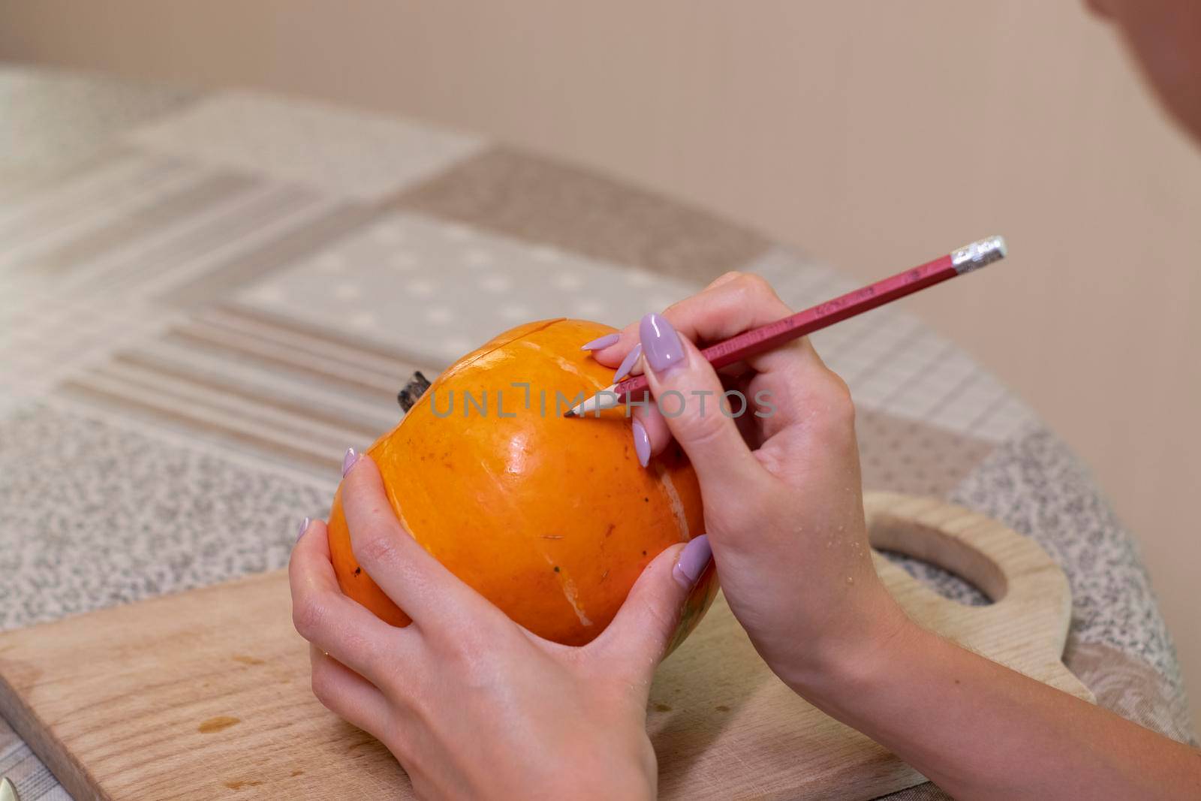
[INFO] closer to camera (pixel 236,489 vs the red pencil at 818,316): the red pencil at 818,316
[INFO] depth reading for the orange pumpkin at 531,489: 71.3 centimeters
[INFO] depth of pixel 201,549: 92.7 centimeters
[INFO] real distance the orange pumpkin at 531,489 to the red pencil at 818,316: 12.7 centimeters
